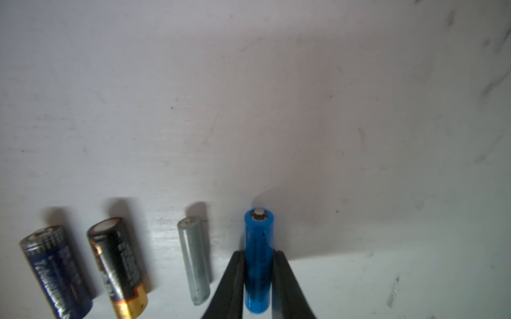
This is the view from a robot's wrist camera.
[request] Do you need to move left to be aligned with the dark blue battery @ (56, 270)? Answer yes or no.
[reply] Yes.
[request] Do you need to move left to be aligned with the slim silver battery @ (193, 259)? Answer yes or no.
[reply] Yes.
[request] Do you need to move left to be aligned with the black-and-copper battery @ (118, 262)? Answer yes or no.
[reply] Yes.
